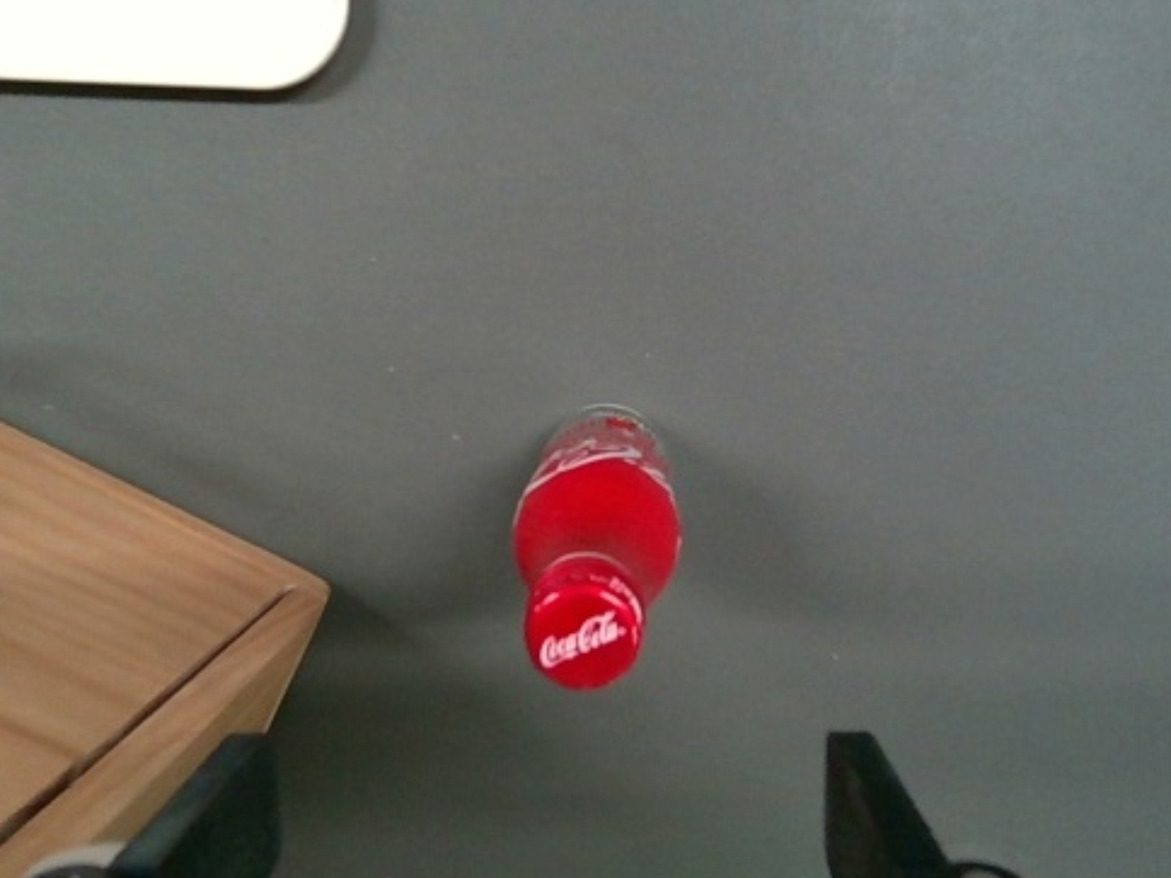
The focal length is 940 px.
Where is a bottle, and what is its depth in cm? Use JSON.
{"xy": [596, 526], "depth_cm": 25.6}
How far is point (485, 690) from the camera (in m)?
0.41
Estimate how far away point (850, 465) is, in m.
0.39
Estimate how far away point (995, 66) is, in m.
0.36
